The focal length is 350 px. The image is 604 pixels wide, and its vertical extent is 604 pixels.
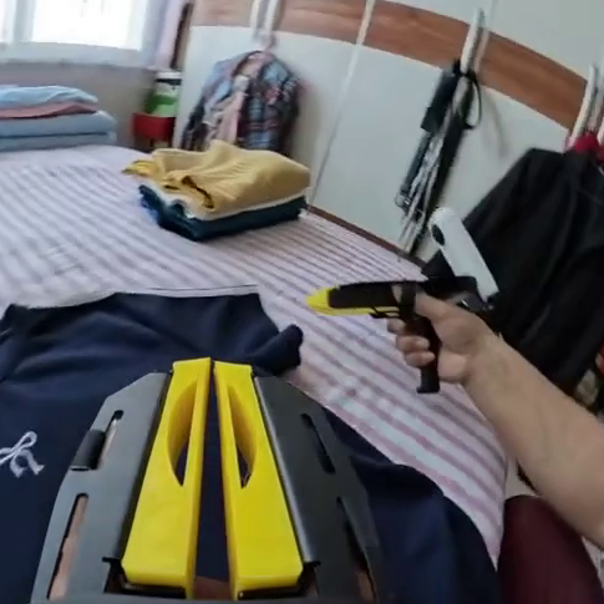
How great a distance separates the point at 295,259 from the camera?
0.864 meters

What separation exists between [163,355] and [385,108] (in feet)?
6.603

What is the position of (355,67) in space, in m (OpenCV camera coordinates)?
(0.389, -1.371, 1.876)

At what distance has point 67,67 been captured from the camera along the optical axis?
71.52 inches

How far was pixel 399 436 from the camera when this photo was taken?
1.589 ft

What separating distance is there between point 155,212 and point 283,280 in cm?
38.7

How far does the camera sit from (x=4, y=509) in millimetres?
184

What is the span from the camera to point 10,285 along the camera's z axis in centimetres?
44.6

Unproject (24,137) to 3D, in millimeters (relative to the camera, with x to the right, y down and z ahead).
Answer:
(-1244, -867, 1242)

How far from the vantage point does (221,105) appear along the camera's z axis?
208.0 cm

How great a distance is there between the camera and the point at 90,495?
0.059 metres

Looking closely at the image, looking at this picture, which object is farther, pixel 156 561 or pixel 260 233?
pixel 260 233

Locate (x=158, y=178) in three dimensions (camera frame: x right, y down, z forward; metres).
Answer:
(-0.342, -0.322, 0.813)

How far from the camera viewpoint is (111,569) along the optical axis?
4.7 cm

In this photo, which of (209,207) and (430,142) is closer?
(209,207)

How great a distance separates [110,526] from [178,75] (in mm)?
3152

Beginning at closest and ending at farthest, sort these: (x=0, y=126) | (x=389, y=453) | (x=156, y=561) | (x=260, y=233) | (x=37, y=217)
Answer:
1. (x=156, y=561)
2. (x=389, y=453)
3. (x=37, y=217)
4. (x=260, y=233)
5. (x=0, y=126)

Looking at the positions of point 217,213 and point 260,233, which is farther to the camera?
point 260,233

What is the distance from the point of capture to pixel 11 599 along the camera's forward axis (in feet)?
0.430

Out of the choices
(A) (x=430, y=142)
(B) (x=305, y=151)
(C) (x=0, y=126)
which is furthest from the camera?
(B) (x=305, y=151)

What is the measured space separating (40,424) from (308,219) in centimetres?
107.0

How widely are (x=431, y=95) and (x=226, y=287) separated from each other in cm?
179.8

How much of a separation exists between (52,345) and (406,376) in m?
0.561
